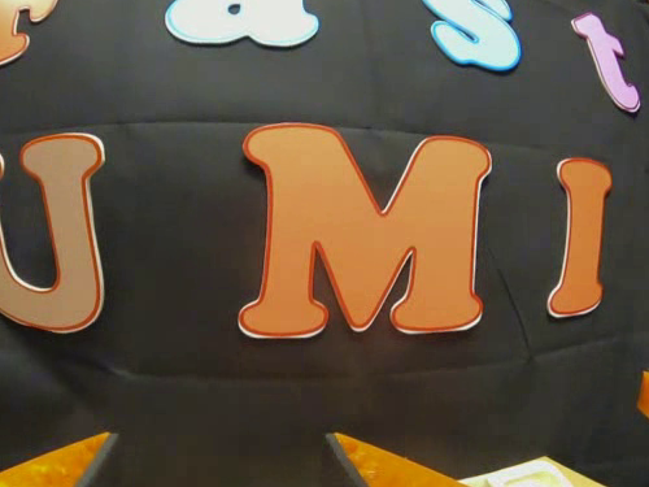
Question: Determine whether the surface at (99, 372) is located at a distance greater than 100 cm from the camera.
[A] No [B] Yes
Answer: A

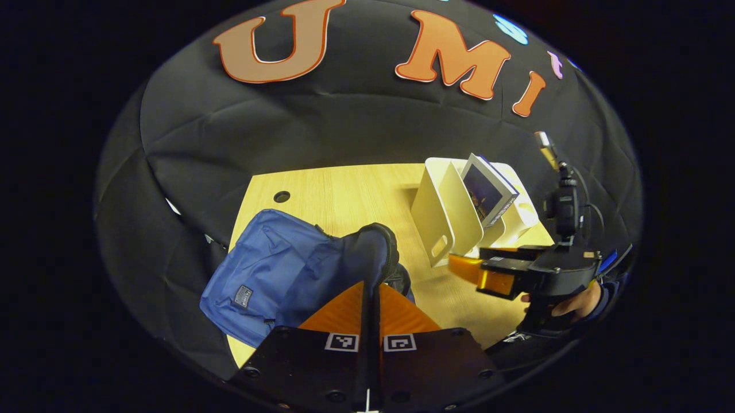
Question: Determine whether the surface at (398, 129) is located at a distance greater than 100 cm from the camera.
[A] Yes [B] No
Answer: B

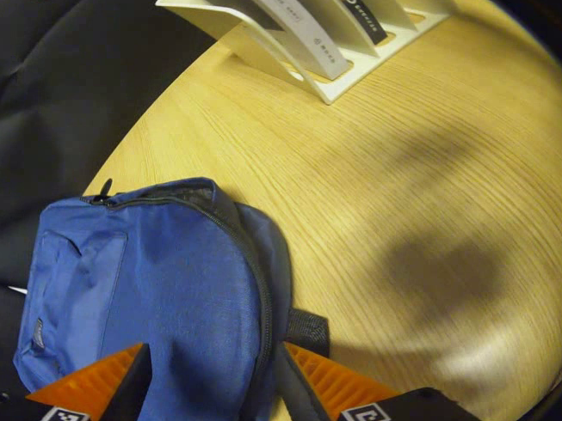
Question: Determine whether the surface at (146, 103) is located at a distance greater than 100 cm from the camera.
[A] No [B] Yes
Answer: A

